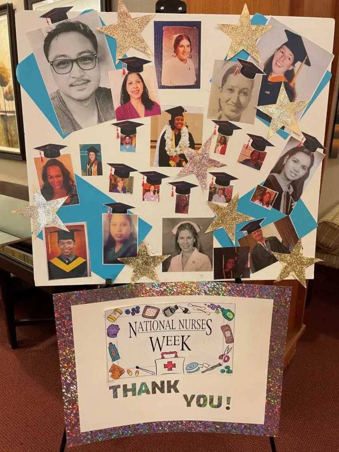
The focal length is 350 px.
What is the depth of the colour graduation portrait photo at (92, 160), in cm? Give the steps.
Opposite edges: (89, 144), (92, 176)
True size ≈ 7.6 cm
Apparent size = √((92 − 89)² + (176 − 144)²) = 32 px
Depth = focal length × true size ÷ apparent size = 350 × 7.6 ÷ 32 = 83.1 cm
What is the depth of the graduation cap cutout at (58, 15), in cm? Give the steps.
Opposite edges: (40, 17), (71, 6)
True size ≈ 7.2 cm
Apparent size = √((71 − 40)² + (17 − 6)²) = 33 px
Depth = focal length × true size ÷ apparent size = 350 × 7.2 ÷ 33 = 76.4 cm
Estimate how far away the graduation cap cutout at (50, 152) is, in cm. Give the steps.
Opposite edges: (34, 149), (66, 145)
True size ≈ 7.7 cm
Apparent size = √((66 − 34)² + (149 − 145)²) = 32 px
Depth = focal length × true size ÷ apparent size = 350 × 7.7 ÷ 32 = 84.2 cm
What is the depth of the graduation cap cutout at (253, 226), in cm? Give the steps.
Opposite edges: (238, 232), (264, 219)
True size ≈ 7.3 cm
Apparent size = √((264 − 238)² + (232 − 219)²) = 29 px
Depth = focal length × true size ÷ apparent size = 350 × 7.3 ÷ 29 = 88.1 cm
